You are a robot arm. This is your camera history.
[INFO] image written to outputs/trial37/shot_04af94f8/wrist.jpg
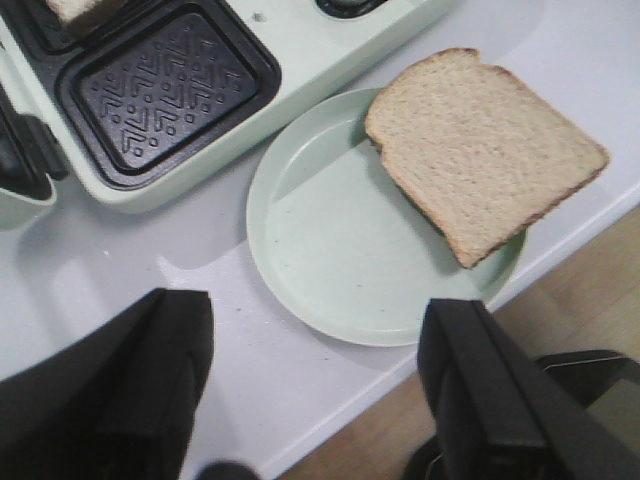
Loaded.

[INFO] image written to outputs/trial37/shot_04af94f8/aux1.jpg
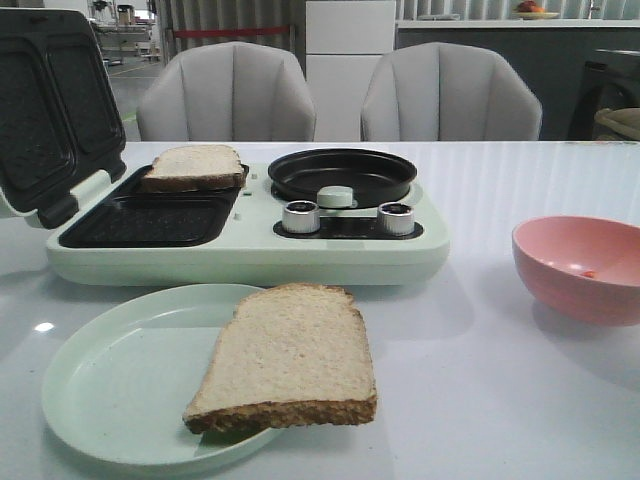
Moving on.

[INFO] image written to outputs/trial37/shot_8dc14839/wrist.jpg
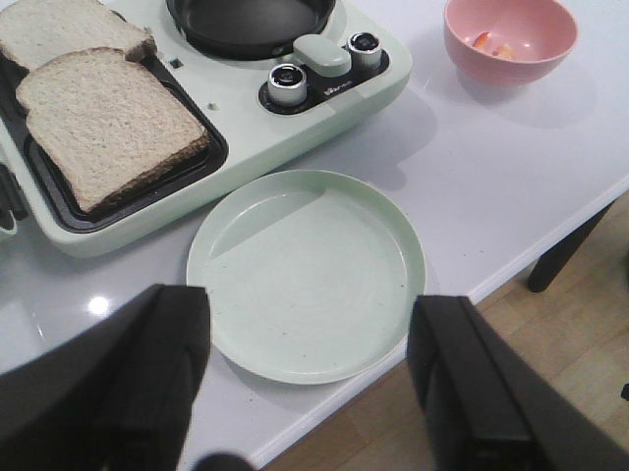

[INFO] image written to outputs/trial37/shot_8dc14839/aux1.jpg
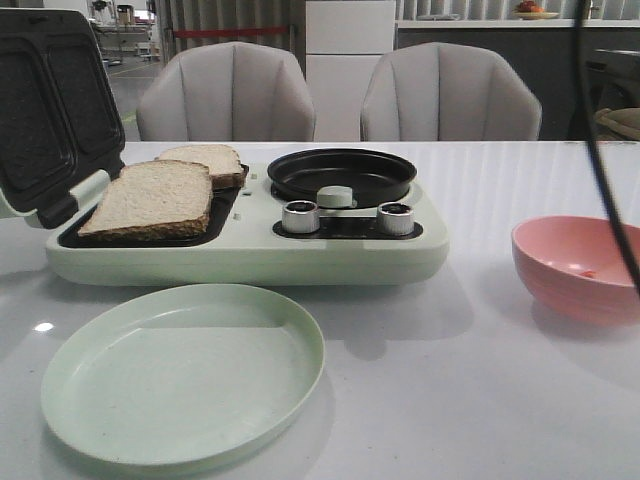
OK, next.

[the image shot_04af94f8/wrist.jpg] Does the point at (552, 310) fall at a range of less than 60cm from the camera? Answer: no
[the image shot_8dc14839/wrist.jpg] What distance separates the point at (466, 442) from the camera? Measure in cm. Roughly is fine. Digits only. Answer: 7
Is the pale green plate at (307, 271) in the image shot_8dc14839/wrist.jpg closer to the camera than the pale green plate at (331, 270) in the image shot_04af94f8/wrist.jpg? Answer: no
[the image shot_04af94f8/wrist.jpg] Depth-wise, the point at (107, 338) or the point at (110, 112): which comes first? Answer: point at (107, 338)
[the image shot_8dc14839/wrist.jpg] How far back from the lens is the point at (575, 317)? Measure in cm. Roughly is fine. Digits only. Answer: 126
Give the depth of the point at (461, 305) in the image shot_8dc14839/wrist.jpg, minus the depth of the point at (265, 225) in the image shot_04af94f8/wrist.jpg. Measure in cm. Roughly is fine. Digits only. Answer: -24
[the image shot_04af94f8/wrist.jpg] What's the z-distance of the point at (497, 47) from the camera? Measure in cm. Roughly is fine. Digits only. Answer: 38
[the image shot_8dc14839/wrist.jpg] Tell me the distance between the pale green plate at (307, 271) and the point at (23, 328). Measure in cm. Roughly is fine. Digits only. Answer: 22
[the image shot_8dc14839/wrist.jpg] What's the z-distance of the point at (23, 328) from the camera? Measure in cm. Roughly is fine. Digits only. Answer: 36
